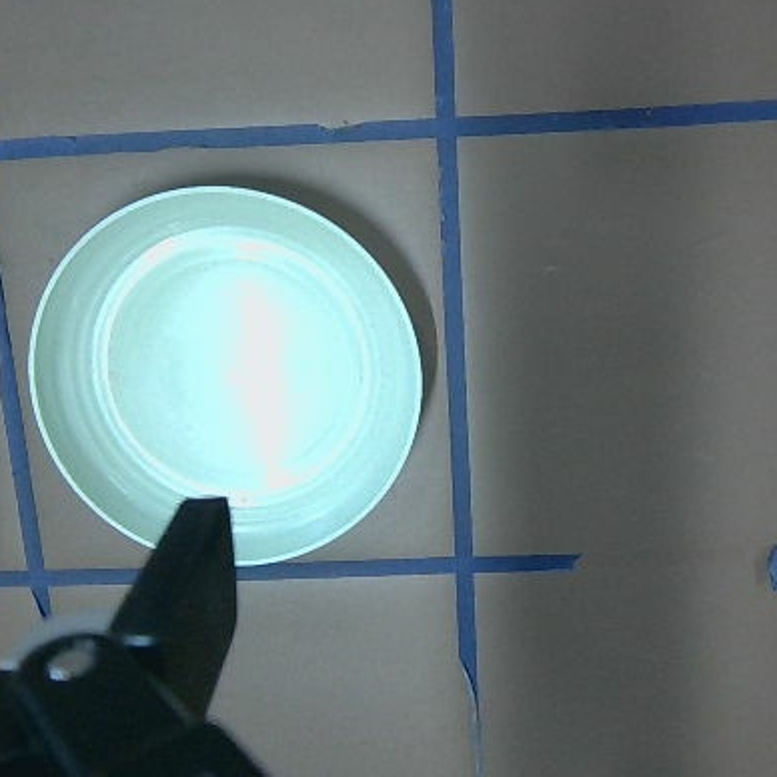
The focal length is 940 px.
From the wrist camera, does the plate at (x=225, y=351) show up left or right of the gripper? -> left
After going 40cm forward, am I still short of the plate at (x=225, y=351)? -> no
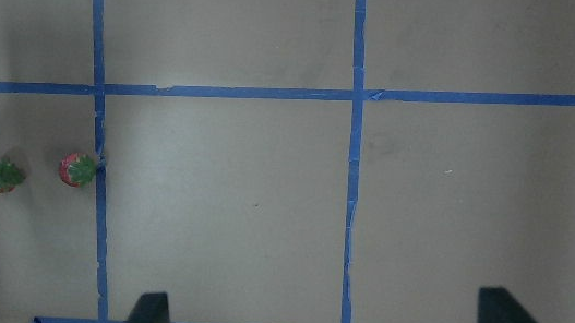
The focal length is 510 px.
From the wrist camera, does the strawberry at (x=78, y=167) show up left or right of the gripper? -> left
After going 71cm forward, am I still short of the strawberry at (x=78, y=167)? -> no
